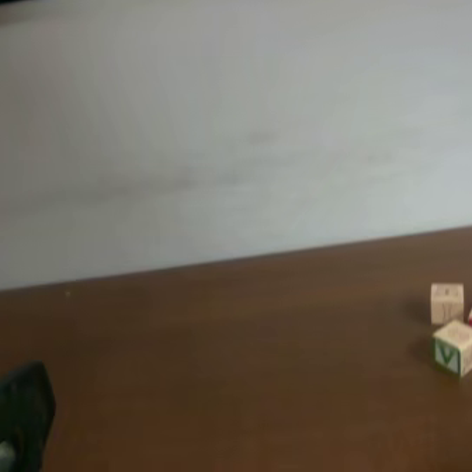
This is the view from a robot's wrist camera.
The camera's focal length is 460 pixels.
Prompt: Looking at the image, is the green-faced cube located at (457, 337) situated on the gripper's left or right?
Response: right

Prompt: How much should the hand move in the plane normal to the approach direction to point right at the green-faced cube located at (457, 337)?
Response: It's 15 centimetres right and 19 centimetres down in the gripper's frame.

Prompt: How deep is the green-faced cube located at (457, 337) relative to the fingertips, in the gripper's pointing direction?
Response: Looks like 23 centimetres.

